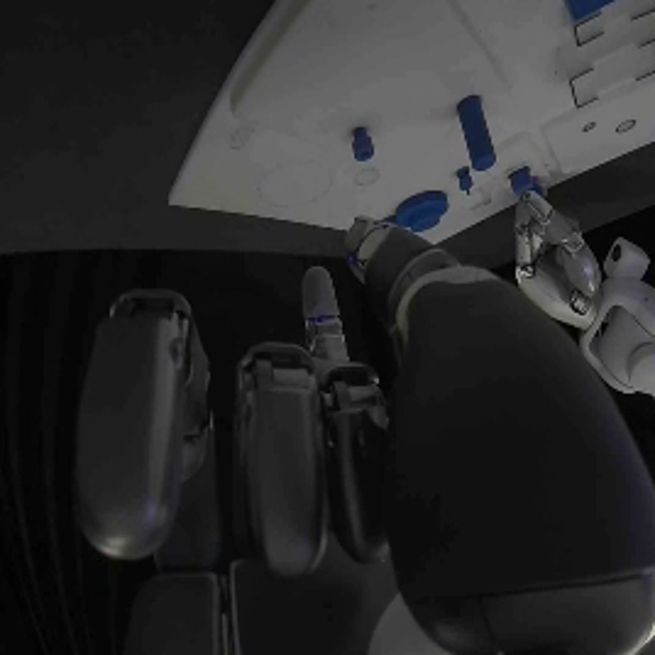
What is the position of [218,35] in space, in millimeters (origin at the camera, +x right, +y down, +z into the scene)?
(-63, -122, 148)

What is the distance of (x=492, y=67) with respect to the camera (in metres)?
0.165

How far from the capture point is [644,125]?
0.229m

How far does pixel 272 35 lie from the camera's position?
0.457ft

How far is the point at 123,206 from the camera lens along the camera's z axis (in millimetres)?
257

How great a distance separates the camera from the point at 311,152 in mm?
247

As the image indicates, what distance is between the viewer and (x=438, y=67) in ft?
0.535

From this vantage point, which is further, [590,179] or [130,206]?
[590,179]

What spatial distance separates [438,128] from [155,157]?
21.0 cm

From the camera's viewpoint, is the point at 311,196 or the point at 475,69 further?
the point at 311,196

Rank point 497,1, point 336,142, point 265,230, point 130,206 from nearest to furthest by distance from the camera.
point 497,1, point 336,142, point 130,206, point 265,230

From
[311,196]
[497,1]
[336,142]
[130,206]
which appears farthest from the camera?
[311,196]

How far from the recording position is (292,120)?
188 mm

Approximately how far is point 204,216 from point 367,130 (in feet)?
0.598

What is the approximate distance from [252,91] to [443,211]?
28.6 centimetres

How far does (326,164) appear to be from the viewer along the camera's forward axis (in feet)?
0.879

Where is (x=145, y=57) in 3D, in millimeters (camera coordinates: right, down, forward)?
(-105, -115, 147)

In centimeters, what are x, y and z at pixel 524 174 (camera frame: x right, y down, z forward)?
(21.8, -14.2, 31.5)

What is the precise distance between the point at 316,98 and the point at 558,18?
0.520 ft

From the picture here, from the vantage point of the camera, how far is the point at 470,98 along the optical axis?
0.616 feet

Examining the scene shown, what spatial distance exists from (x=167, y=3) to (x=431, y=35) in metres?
0.134

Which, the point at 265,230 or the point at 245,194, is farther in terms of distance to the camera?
the point at 265,230

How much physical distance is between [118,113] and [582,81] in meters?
0.311
